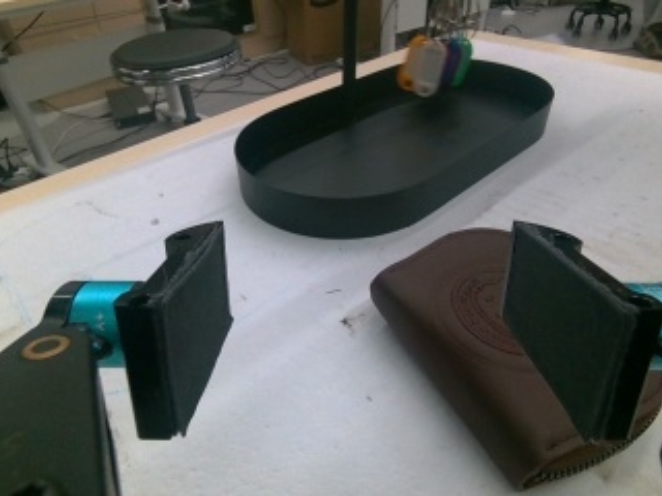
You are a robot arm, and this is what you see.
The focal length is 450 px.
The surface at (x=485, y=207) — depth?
11.8 in.

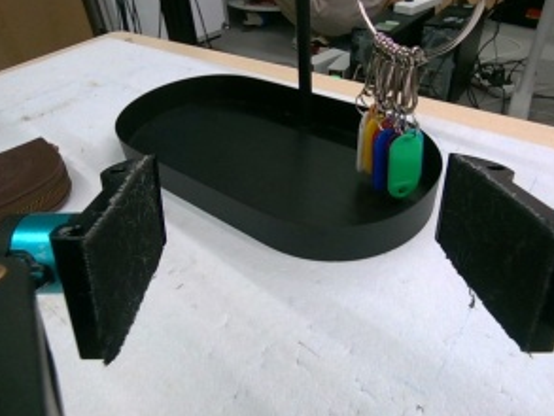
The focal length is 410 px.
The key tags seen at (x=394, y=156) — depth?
10.8 in.

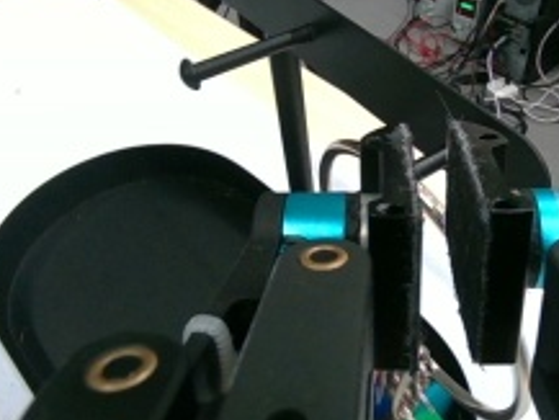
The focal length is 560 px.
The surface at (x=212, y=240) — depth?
14.1 in.

